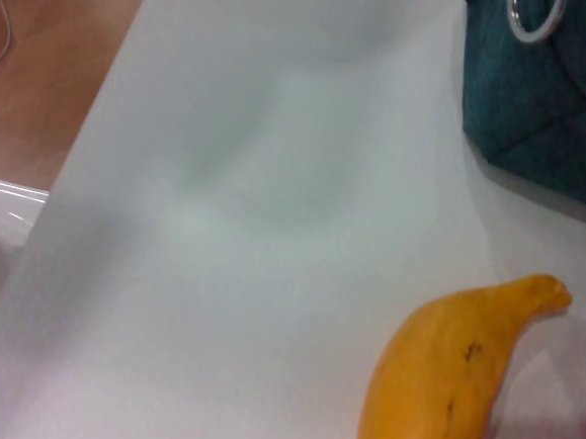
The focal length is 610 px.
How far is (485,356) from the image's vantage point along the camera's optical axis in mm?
207

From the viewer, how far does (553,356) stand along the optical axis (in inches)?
9.30

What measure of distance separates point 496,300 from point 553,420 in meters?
0.051

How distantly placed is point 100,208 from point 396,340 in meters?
0.140

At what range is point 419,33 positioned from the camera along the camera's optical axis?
1.012 feet

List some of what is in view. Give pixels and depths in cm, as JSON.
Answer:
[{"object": "banana", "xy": [445, 388], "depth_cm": 19.8}]

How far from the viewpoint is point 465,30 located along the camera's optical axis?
0.303m

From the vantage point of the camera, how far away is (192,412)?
0.752 feet

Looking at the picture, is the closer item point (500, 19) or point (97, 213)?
point (500, 19)

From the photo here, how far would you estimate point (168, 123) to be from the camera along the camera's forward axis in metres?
0.289

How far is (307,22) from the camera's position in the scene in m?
0.314

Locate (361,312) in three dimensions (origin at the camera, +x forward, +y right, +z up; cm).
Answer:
(24.8, 2.8, -3.8)

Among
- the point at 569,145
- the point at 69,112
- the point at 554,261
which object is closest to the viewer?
the point at 569,145

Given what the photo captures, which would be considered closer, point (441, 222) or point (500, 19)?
point (500, 19)

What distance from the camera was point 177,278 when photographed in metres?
0.255

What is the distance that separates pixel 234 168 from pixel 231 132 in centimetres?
2.0

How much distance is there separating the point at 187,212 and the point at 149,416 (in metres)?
0.086

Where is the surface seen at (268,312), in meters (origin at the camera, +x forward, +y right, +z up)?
(0.249, -0.010, -0.038)
